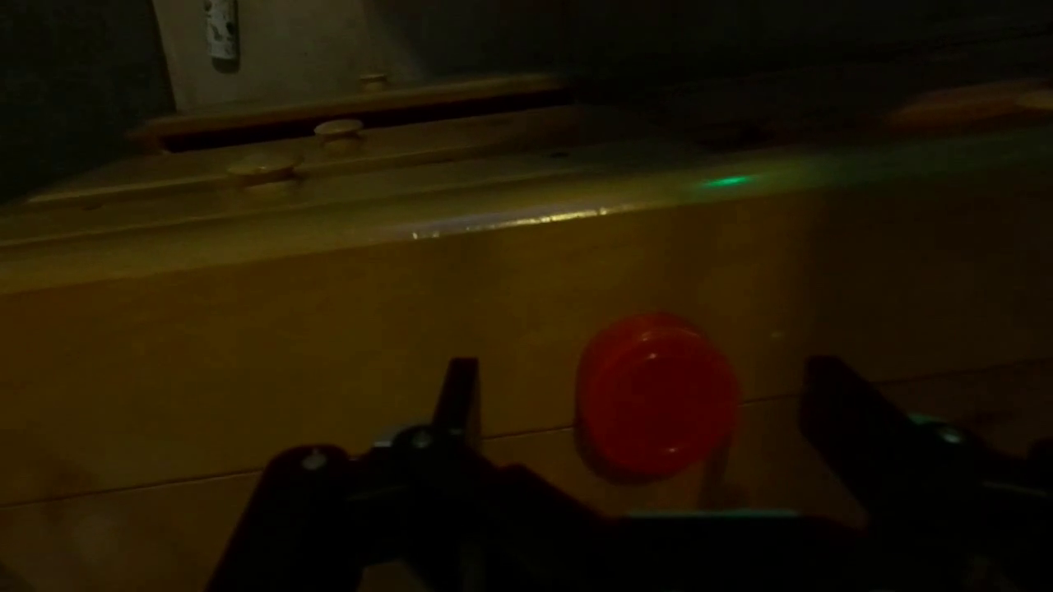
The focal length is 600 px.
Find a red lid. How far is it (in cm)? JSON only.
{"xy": [656, 376], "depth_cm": 20.1}
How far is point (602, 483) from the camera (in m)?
0.237
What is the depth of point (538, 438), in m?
0.226
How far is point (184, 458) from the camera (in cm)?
21.6
